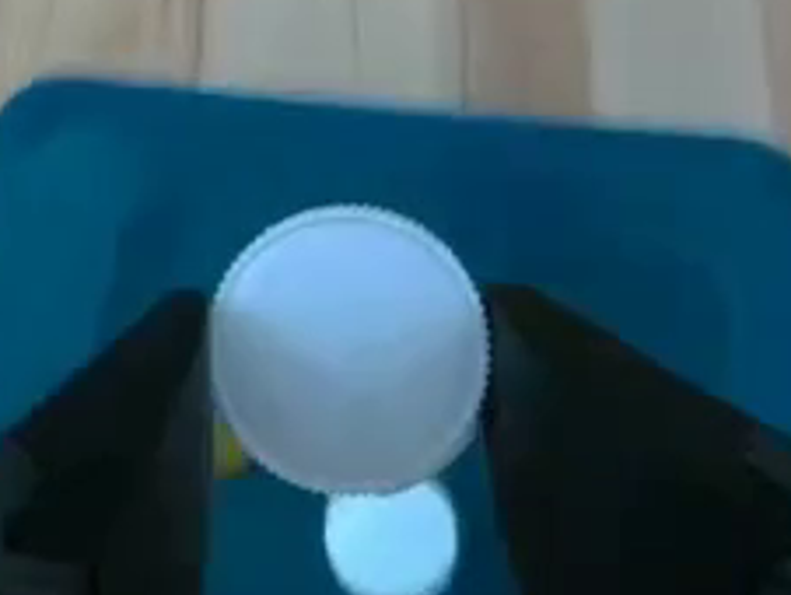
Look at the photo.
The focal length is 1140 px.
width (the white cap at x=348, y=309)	2.2 centimeters
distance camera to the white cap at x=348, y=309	9.3 centimeters
